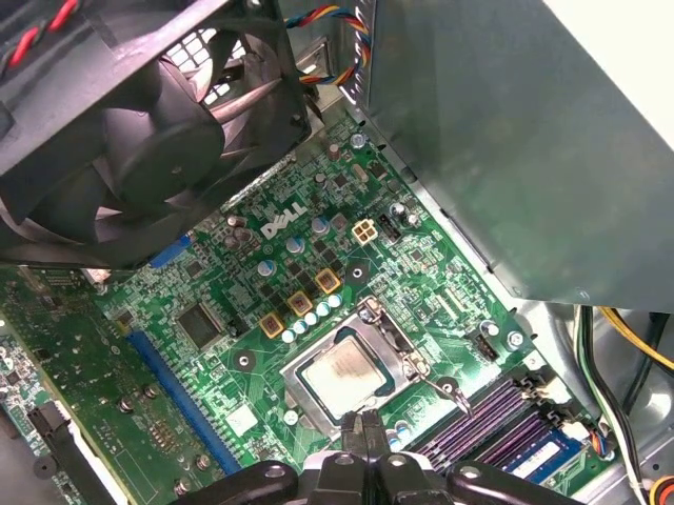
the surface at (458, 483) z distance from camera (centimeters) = 9.8
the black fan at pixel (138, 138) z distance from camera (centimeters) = 10.9
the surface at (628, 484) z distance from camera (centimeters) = 21.3
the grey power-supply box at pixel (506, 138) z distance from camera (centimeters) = 12.6
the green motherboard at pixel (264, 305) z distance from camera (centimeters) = 22.1
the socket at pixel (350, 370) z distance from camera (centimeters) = 21.2
